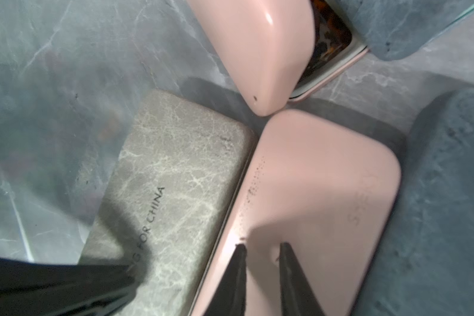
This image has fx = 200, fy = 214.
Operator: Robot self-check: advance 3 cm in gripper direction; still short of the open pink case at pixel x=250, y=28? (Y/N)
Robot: N
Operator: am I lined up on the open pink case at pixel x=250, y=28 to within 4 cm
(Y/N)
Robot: N
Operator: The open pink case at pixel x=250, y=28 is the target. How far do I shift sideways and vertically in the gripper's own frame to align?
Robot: 0.2 cm left and 8.9 cm up
